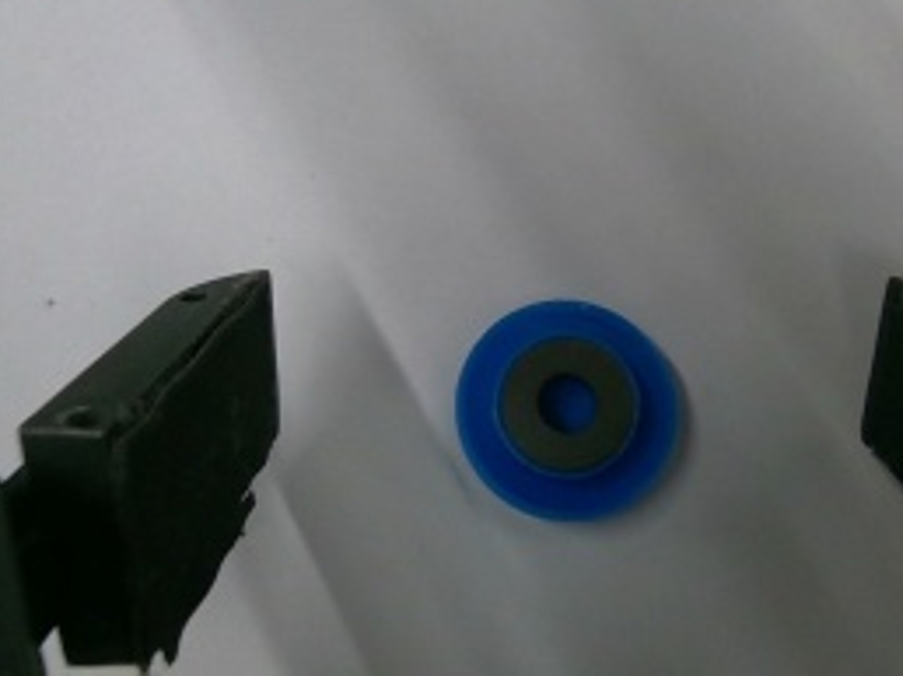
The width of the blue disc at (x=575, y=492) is 3 cm.
